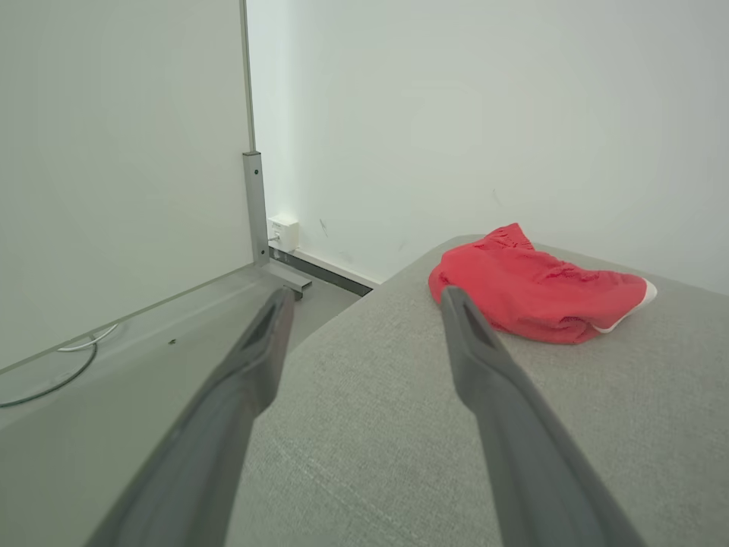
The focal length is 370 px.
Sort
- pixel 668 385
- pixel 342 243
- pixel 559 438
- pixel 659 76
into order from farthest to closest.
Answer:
pixel 342 243 → pixel 659 76 → pixel 668 385 → pixel 559 438

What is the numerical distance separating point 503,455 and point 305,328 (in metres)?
0.865

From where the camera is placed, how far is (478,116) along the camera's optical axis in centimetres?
72.1

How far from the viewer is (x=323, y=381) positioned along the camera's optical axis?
31.4cm

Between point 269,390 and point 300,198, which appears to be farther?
point 300,198

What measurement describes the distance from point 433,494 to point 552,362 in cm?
16.2

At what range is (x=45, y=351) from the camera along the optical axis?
26.61 inches

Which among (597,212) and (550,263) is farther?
(597,212)

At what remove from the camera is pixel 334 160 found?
3.129 ft

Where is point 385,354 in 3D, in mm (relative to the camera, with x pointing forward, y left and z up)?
(333, -19, -74)

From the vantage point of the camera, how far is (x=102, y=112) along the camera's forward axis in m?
0.653

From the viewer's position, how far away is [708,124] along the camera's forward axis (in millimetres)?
535

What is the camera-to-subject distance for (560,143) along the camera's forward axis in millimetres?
656

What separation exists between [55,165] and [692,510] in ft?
2.962

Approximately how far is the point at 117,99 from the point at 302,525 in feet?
2.541

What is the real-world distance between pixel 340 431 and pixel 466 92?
2.256 ft

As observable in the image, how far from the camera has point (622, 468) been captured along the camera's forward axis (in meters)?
0.232

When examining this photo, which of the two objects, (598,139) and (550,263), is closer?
(550,263)

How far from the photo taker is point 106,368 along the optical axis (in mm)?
776

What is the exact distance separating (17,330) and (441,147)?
34.74 inches

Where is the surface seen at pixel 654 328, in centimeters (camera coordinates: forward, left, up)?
(35.2, -28.6, -5.4)

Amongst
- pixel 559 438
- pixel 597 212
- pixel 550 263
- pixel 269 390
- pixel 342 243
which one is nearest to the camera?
pixel 559 438

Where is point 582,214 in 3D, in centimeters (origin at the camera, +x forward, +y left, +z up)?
(66.8, -39.6, 10.7)
